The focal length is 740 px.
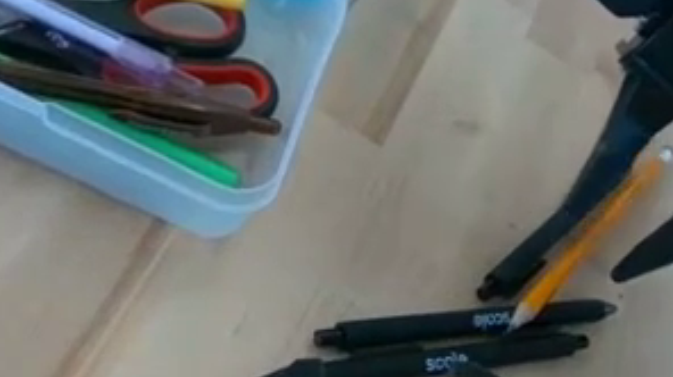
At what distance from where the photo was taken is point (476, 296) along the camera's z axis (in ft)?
0.984

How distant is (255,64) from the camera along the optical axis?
0.286 m

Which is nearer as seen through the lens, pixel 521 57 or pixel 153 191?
pixel 153 191

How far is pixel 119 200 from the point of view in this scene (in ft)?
0.843

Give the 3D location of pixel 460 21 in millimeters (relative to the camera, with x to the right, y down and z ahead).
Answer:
(65, -87, 401)

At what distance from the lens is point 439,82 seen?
0.366 m

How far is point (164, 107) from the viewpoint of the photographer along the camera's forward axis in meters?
0.260

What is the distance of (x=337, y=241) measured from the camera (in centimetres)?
28.6

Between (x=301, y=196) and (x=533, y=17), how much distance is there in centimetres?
21.4

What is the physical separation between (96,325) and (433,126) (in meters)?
0.183

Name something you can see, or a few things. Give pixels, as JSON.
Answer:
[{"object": "green marker", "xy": [173, 153]}]

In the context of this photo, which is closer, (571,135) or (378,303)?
(378,303)

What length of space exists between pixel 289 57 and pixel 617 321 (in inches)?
7.29

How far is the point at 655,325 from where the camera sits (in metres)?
0.334

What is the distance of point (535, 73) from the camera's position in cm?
40.3

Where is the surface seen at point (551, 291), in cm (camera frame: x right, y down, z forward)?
(8.9, 4.3, 30.4)

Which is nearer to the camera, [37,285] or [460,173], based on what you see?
[37,285]

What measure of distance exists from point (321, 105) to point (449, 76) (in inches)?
3.20
